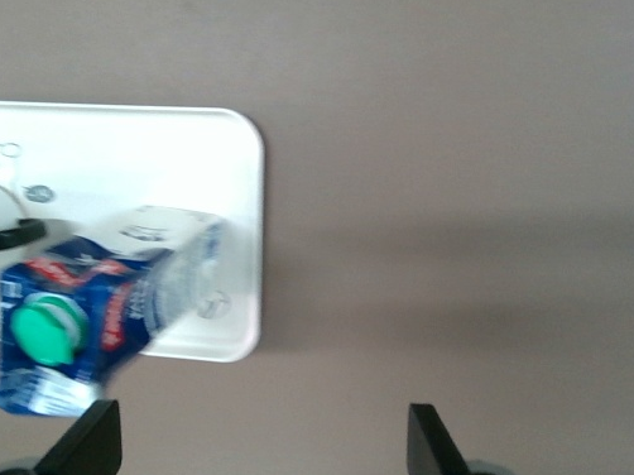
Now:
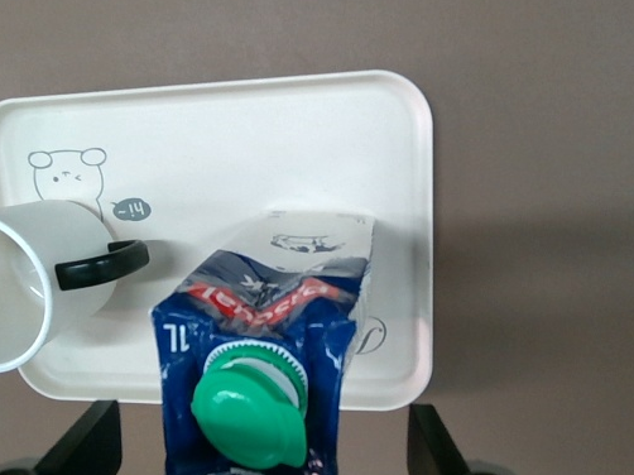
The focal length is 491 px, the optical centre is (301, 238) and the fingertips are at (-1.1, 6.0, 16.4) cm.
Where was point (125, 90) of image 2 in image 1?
[35, 102]
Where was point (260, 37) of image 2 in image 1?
[142, 72]
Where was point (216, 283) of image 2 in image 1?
[54, 258]
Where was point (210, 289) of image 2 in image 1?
[45, 262]
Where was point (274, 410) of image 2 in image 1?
[53, 332]
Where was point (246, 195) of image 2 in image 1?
[128, 191]
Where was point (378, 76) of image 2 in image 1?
[223, 113]
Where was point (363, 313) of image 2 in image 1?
[178, 287]
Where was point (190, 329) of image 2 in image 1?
[23, 285]
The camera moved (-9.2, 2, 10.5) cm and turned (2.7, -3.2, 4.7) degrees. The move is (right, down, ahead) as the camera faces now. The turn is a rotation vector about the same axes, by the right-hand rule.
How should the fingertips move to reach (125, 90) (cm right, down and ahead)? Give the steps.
In image 1: (35, 102)
Lens distortion: small
Corrected for the turn = (35, 102) rotated by (-2.7, 3.2, -4.7) degrees = (63, 150)
Parallax in x = 63 - 125 = -62 px
Pixels from centre = 63 - 301 = -238 px
Depth = (focal length * move right - pixels from centre * move ahead) / parallax = (491 * (-9.2) - (-238) * 10.5) / (-62) = (-4517.2 - (-2499)) / (-62) = -2018.2 / (-62) = 32.6 cm
Right of the camera = (x - centre x) * depth / focal length = (125 - 301) * 32.6 / 491 = -11.7 cm
Down from the camera = (y - centre y) * depth / focal length = (90 - 238) * 32.6 / 491 = -9.8 cm
From the fingertips = (right, down, depth) - fingertips = (-11.7, -9.8, 32.6) - (-1.1, 6.0, 16.4) = (-10.6, -15.8, 16.2) cm
Would the fingertips close on that exact spot? no
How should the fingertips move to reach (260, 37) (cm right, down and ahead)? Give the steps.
In image 1: (142, 72)
Lens distortion: small
Corrected for the turn = (142, 72) rotated by (-2.7, 3.2, -4.7) degrees = (162, 112)
Parallax in x = 162 - 260 = -98 px
Pixels from centre = 162 - 301 = -139 px
Depth = (focal length * move right - pixels from centre * move ahead) / parallax = (491 * (-9.2) - (-139) * 10.5) / (-98) = (-4517.2 - (-1459.5)) / (-98) = -3057.7 / (-98) = 31.2 cm
Right of the camera = (x - centre x) * depth / focal length = (260 - 301) * 31.2 / 491 = -2.6 cm
Down from the camera = (y - centre y) * depth / focal length = (37 - 238) * 31.2 / 491 = -12.8 cm
From the fingertips = (right, down, depth) - fingertips = (-2.6, -12.8, 31.2) - (-1.1, 6.0, 16.4) = (-1.5, -18.8, 14.8) cm
Would the fingertips close on that exact spot? no
